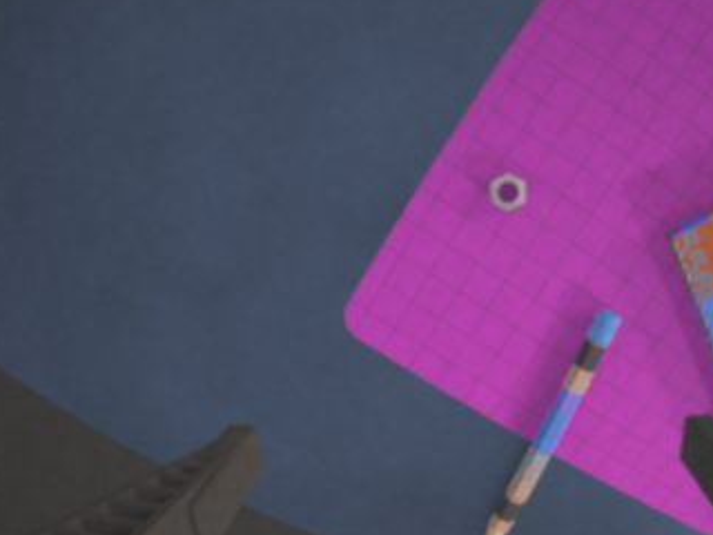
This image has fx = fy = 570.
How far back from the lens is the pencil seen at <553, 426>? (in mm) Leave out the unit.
219
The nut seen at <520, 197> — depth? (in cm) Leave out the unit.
21.0
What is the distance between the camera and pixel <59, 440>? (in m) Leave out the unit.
1.319
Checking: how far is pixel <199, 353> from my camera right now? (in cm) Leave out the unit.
26.0
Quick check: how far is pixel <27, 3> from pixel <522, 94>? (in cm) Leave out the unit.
26.5
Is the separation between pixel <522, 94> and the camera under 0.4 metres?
yes
